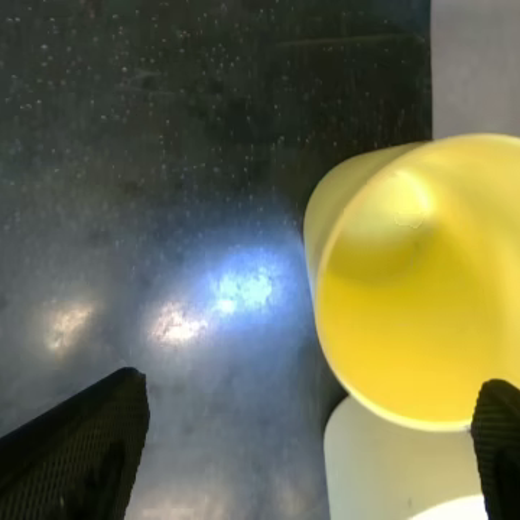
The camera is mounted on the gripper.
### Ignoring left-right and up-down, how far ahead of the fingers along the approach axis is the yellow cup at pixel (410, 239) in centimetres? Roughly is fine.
11 cm

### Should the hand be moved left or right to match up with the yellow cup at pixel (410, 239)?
Right

